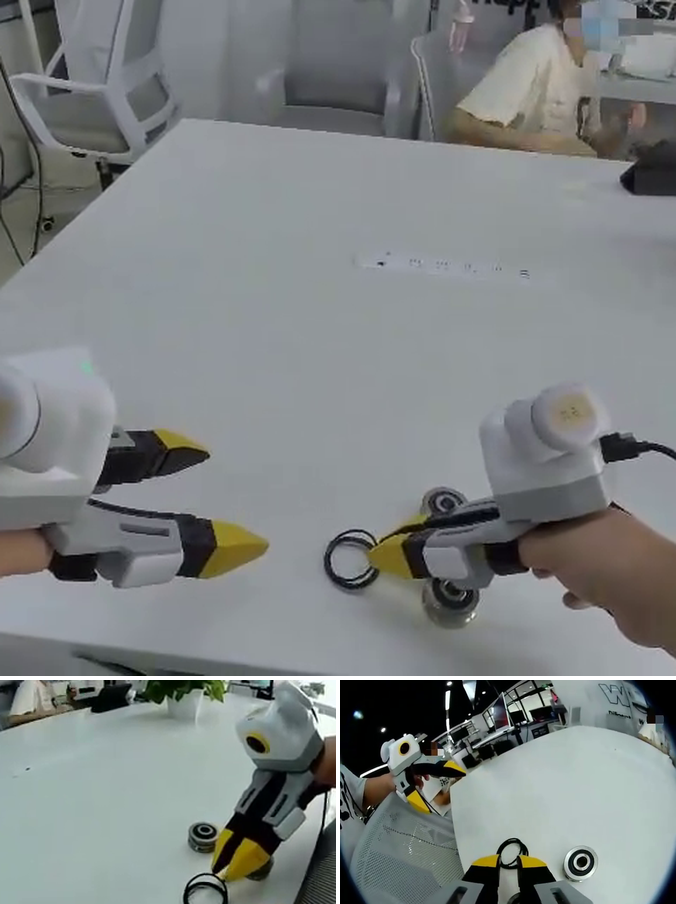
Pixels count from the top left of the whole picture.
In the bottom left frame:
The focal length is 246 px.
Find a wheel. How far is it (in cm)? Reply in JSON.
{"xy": [204, 837], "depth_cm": 30.6}
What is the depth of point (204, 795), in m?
0.434
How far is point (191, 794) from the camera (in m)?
0.436
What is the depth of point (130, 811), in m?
0.380
